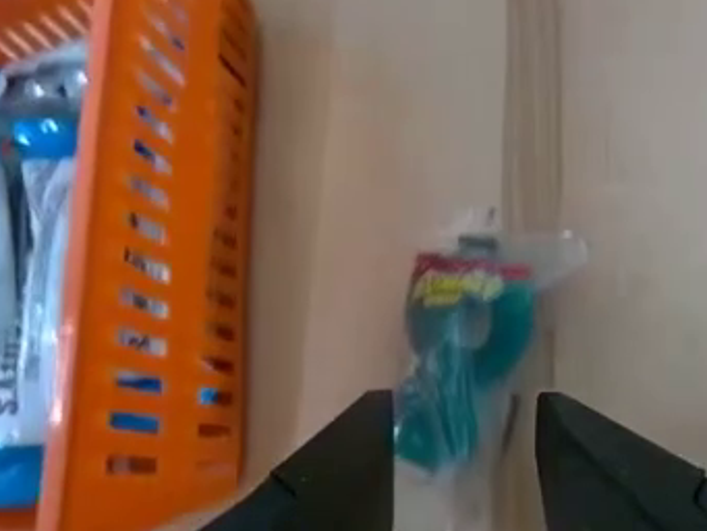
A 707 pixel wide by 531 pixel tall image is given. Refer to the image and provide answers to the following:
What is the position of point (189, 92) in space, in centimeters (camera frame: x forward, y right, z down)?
(14.5, -3.4, -3.6)

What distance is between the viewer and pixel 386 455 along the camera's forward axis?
0.084m

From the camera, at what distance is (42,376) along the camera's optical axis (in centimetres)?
14.5

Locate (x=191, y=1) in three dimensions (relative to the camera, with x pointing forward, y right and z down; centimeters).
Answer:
(14.9, -3.4, -5.6)

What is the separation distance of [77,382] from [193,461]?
36 mm

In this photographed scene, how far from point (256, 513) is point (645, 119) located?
0.341 ft

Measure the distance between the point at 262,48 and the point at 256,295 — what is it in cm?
6.7

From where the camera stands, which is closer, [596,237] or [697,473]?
[697,473]

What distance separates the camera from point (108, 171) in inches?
4.59

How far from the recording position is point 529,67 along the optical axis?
14.2 cm

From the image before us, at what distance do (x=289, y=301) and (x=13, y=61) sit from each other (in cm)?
11.7

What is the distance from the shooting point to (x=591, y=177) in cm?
12.9

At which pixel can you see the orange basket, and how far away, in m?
(168, 235), 0.133 m

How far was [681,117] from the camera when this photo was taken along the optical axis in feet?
0.405

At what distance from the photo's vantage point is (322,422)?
14.2 centimetres

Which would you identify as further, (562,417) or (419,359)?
(419,359)

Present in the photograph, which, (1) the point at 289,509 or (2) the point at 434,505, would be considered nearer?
(1) the point at 289,509

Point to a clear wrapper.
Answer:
(459, 339)

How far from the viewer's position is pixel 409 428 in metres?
0.123
